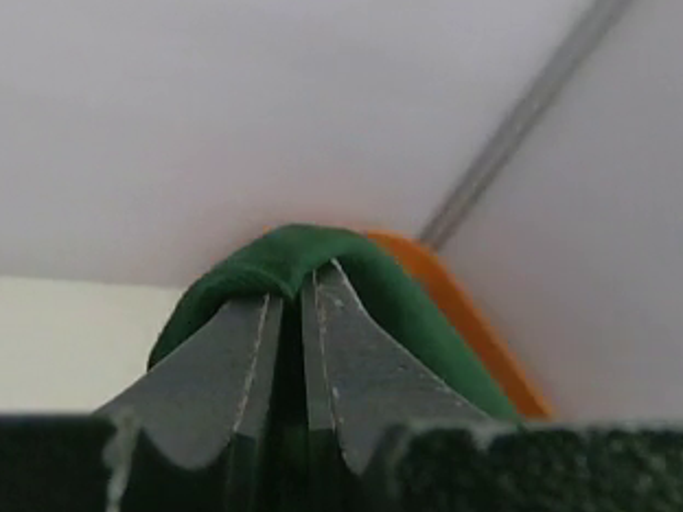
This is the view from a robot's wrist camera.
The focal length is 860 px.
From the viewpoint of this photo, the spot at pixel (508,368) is 1103 mm away.
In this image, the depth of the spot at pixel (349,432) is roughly 74 mm.
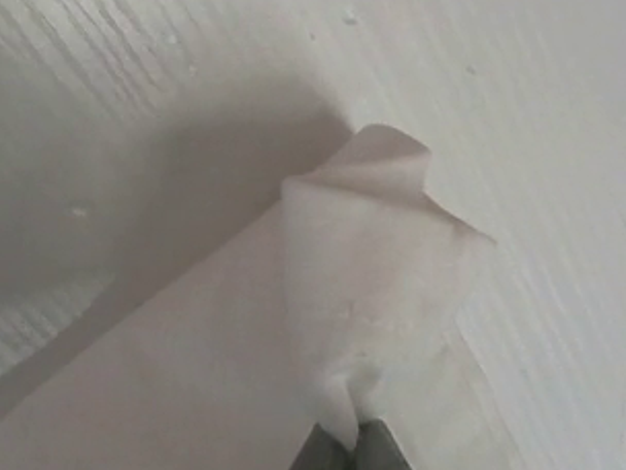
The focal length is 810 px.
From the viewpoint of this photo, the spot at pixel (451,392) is 228 mm away.
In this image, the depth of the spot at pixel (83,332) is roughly 177 mm.
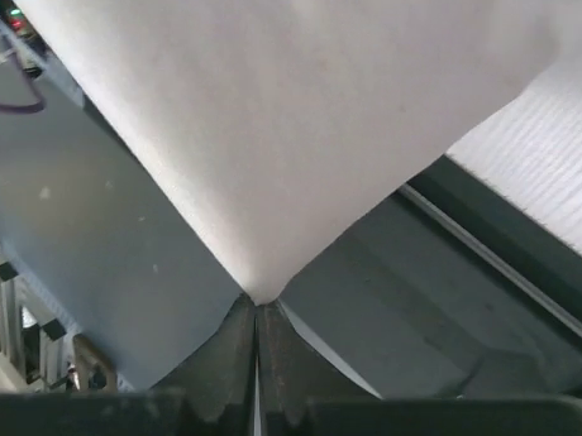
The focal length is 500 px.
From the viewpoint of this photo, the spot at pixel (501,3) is 212 mm away.
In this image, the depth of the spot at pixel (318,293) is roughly 342 mm.
